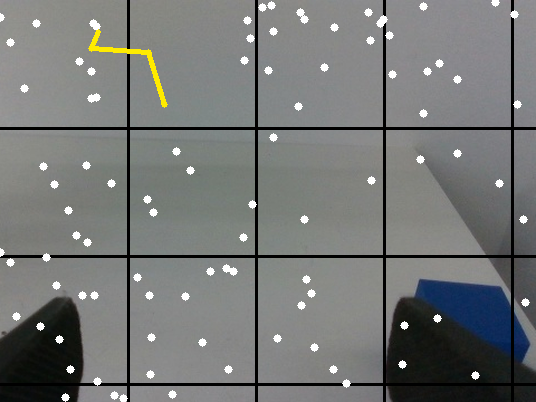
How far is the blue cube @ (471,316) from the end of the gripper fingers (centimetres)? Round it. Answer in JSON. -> {"answer_cm": 22}
